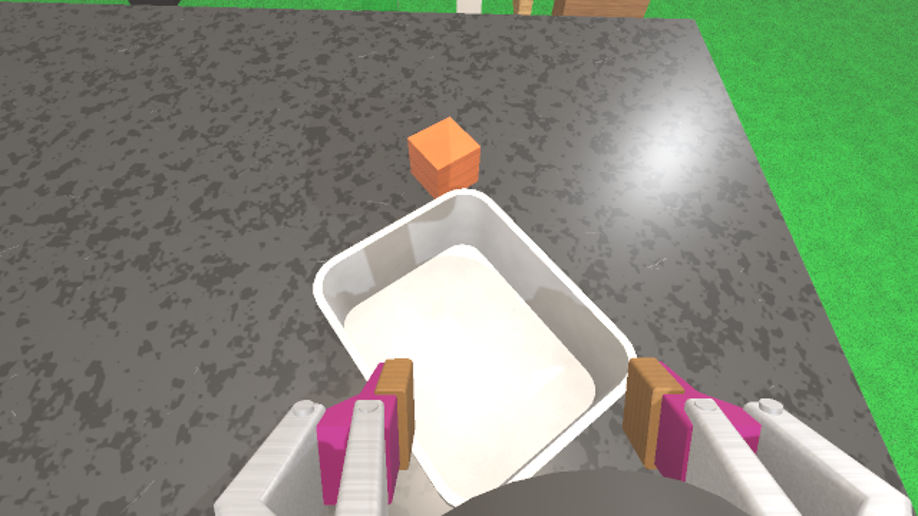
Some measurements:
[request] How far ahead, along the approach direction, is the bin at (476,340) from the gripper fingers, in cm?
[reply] 13.9cm
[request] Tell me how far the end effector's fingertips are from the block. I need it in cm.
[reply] 21.0cm
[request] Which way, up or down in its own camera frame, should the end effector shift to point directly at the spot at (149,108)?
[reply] up
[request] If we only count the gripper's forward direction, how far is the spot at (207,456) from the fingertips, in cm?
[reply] 9.1cm
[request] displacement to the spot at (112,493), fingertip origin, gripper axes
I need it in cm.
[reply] left: 20.2cm, down: 10.7cm and forward: 7.8cm
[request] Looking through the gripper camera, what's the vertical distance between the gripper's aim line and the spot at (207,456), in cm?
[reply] down: 9.4cm
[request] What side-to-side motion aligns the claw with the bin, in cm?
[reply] left: 0.7cm
